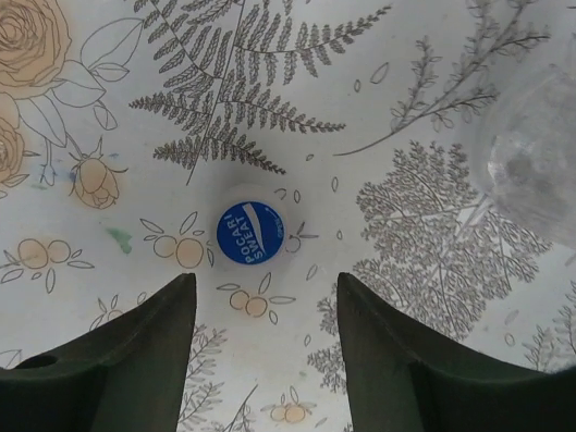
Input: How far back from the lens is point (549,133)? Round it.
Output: Approximately 7 in
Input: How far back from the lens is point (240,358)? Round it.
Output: Approximately 7 in
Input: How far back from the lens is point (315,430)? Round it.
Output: Approximately 8 in
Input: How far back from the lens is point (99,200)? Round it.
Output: Approximately 6 in
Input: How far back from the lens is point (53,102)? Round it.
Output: Approximately 6 in
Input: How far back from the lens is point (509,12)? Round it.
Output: Approximately 6 in
